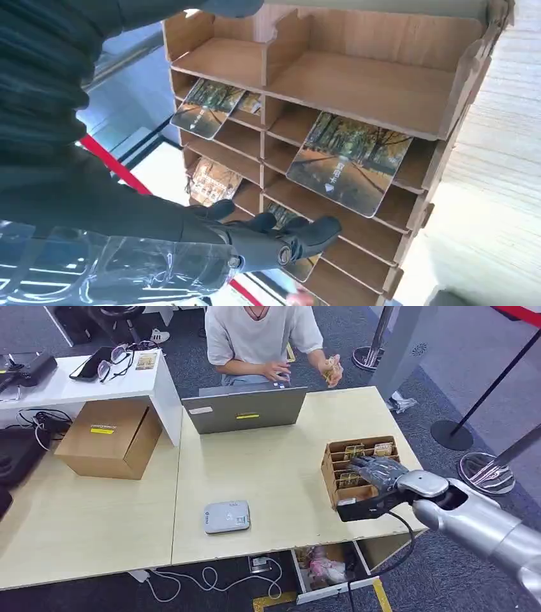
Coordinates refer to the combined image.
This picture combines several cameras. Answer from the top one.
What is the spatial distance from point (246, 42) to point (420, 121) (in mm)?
119

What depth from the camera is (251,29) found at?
0.167 meters

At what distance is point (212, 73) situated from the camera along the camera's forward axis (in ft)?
0.490

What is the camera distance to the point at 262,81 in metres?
0.129

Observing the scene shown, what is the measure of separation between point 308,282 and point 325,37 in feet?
0.432

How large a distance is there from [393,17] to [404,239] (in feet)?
0.303

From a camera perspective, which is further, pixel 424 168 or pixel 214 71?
pixel 214 71

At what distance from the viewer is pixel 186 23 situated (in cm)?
16.8

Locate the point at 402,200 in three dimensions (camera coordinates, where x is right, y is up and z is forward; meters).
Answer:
(0.057, -0.020, 0.119)

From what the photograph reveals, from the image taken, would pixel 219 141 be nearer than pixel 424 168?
No

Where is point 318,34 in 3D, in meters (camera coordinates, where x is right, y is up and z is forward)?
(0.024, 0.061, 0.139)

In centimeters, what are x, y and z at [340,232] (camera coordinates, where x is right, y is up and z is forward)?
(3.3, -3.7, 13.3)

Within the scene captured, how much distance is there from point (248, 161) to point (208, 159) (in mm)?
41

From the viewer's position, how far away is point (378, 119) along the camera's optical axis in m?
0.100

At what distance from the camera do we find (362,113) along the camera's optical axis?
4.08 inches

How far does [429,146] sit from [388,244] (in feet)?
0.157

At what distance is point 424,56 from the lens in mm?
117

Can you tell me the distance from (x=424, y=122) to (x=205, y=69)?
0.114 meters

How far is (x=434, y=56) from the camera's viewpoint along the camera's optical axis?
0.115 m

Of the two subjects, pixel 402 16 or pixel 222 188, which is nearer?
pixel 402 16

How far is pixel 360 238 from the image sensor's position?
0.427 feet
